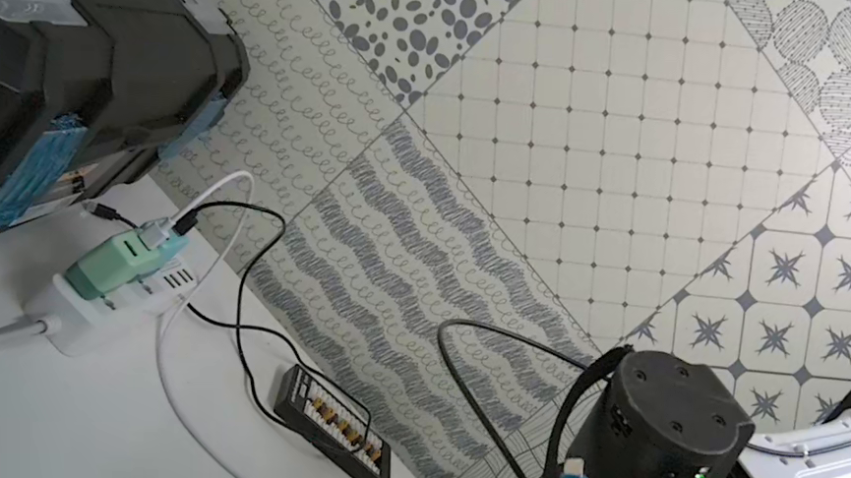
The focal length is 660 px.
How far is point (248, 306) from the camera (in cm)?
69.6
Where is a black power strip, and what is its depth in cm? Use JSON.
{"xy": [310, 404], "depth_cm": 64.3}
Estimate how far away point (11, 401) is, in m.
0.398
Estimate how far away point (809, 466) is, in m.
0.377
